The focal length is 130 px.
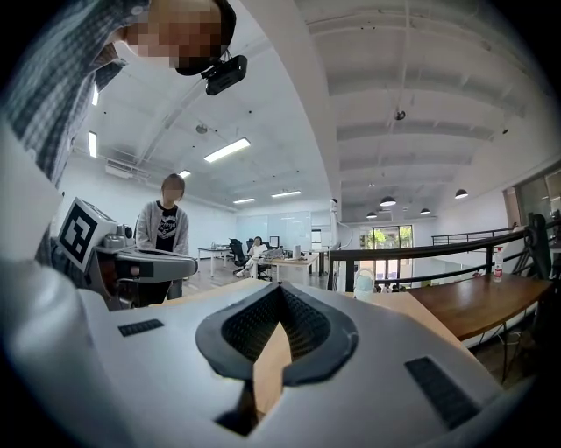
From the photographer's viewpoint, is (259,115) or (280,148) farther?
(280,148)

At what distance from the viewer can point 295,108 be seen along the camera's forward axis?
214.4 centimetres

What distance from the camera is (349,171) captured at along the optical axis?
3978 mm

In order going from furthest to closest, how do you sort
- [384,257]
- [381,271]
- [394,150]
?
[381,271] > [394,150] > [384,257]

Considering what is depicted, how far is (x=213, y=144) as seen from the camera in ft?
10.279

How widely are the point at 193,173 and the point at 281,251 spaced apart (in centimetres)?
476.4

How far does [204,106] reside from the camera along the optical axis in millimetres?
1913

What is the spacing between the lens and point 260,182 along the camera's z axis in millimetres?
5465

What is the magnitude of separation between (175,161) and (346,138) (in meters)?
5.247

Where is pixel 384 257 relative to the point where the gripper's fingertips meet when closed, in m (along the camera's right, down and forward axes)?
(0.754, 0.218, 0.687)

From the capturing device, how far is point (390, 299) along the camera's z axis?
543 mm

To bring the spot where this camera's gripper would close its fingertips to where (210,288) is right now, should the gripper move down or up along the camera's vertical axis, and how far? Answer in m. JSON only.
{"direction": "down", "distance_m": 1.459}

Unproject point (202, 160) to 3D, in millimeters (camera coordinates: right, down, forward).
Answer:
(-2554, -1970, 3795)

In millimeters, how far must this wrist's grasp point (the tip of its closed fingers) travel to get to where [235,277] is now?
3840

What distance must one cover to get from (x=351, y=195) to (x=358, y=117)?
12.653ft

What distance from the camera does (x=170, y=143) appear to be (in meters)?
2.709

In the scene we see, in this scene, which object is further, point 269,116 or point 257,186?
point 257,186

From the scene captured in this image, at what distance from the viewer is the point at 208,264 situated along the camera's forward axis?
456.2 cm

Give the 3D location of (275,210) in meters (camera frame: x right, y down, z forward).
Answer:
(-0.224, -0.456, 6.116)

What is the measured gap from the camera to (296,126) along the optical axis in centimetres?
263.1

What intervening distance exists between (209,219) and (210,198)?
0.976 metres

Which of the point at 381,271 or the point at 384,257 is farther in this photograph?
the point at 381,271

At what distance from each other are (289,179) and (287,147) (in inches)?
74.71

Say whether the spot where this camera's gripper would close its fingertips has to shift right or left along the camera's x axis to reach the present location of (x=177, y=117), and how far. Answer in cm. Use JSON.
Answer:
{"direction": "left", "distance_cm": 206.8}

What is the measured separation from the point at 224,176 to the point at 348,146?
14.607ft

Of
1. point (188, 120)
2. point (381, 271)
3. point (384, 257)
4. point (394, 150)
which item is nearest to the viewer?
point (384, 257)

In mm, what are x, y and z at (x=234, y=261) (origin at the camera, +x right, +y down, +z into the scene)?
(-1376, 1229, 3754)
